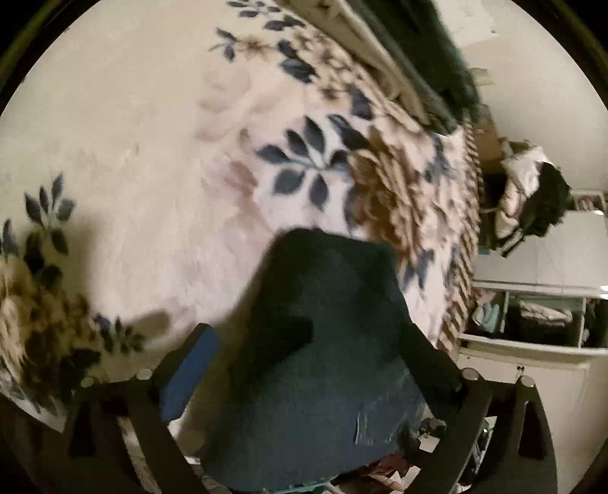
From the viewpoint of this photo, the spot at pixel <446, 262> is 319 millimeters away.
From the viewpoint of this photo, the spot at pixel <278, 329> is 143 millimeters away.
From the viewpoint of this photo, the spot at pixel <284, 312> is 145 millimeters away.
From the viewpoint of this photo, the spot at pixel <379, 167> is 211 millimeters away.
